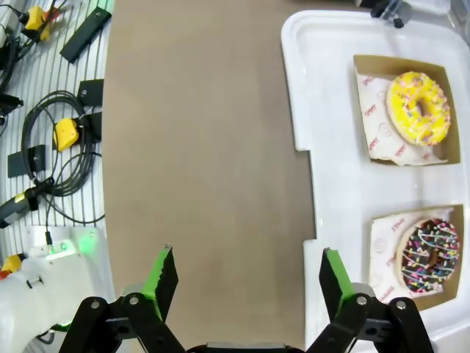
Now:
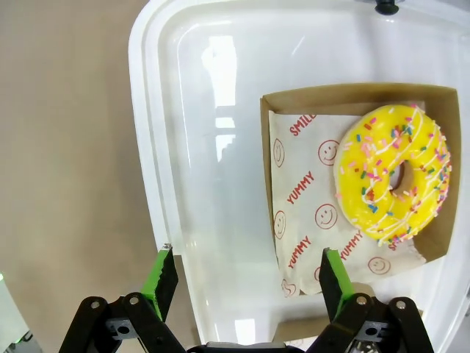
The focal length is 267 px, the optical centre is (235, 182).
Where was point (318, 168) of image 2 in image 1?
[378, 103]
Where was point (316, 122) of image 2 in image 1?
[375, 81]
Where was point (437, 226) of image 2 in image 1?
[449, 141]
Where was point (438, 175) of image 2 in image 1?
[441, 105]
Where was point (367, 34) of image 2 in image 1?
[394, 41]
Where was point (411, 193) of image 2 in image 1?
[429, 114]
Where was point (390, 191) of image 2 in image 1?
[417, 113]
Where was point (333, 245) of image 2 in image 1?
[392, 148]
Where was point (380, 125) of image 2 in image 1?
[406, 77]
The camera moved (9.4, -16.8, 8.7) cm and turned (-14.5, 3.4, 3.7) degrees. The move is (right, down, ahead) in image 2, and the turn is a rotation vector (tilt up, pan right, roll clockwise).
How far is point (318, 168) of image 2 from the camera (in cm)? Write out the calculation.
Same point in image 1: (378, 103)
Lens distortion: too large to triangulate
Depth by eye ≈ 17.4 cm
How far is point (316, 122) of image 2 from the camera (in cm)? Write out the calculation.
Same point in image 1: (375, 81)
Lens distortion: too large to triangulate
Depth by eye ≈ 16.8 cm
